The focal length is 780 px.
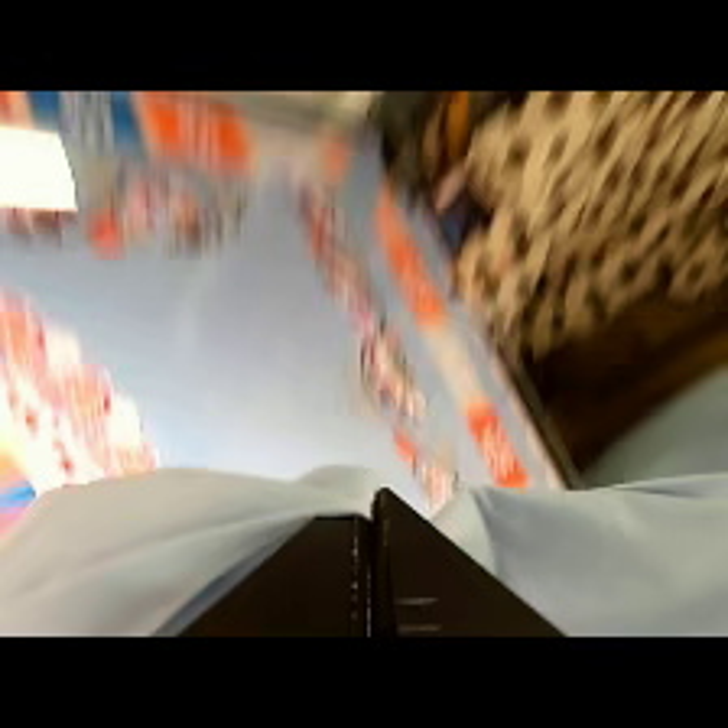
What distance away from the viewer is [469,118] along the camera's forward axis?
93.5cm

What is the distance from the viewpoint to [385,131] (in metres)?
1.037

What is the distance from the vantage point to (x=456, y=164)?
97.6cm
